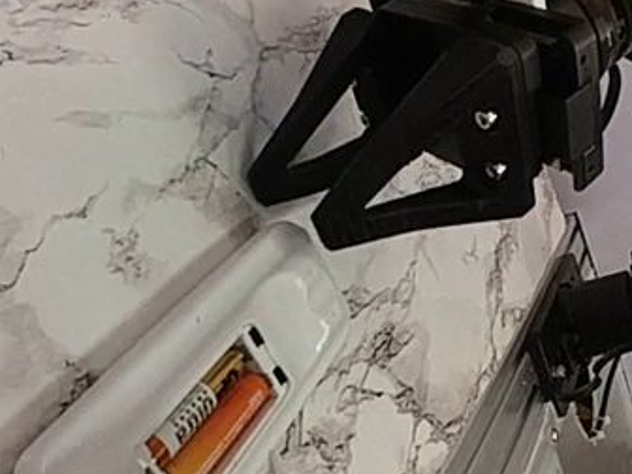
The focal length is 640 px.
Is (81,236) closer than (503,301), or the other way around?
(81,236)

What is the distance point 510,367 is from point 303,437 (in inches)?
8.40

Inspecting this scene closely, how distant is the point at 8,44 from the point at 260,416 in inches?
4.97

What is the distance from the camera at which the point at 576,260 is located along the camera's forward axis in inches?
24.51

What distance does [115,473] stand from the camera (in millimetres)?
126

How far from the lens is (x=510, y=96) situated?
0.186m

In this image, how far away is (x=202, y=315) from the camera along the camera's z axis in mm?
168

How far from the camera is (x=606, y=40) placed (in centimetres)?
22.3

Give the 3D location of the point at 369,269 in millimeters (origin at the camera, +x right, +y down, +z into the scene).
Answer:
(23, 14, 275)

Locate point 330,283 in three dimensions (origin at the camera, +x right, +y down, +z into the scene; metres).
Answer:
(0.005, 0.016, 0.214)

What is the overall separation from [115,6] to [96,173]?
2.58 inches

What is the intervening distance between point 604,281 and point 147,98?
39.7 cm

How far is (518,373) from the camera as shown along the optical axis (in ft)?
1.273

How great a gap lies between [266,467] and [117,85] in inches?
5.08

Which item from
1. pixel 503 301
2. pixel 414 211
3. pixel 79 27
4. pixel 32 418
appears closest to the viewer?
pixel 32 418

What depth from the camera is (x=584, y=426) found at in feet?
1.560

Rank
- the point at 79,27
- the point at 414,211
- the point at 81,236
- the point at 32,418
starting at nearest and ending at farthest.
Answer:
the point at 32,418
the point at 81,236
the point at 79,27
the point at 414,211

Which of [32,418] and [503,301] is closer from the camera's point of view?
[32,418]

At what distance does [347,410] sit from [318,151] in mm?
110

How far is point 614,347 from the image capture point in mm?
446

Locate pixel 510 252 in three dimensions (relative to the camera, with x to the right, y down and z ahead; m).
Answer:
(0.140, 0.010, 0.444)

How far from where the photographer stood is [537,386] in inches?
16.36

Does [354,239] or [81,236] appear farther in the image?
[354,239]
